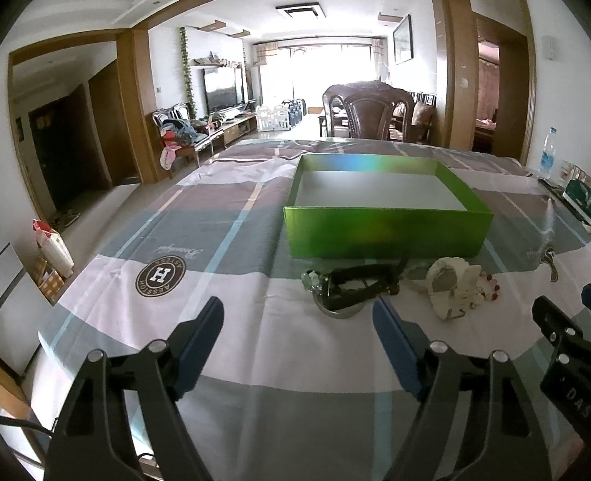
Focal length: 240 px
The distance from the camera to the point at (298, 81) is 4.899 meters.
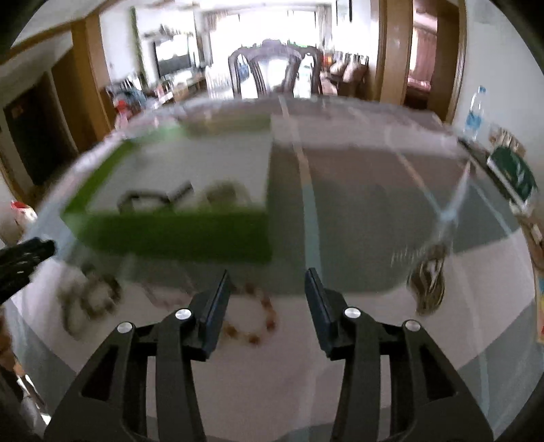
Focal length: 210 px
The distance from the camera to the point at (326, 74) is 2.247 meters.
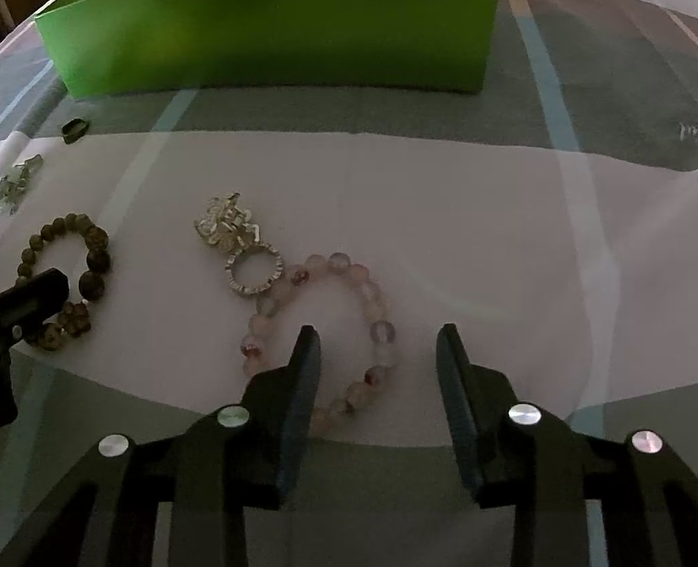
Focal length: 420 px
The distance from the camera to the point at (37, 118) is 0.223 meters.
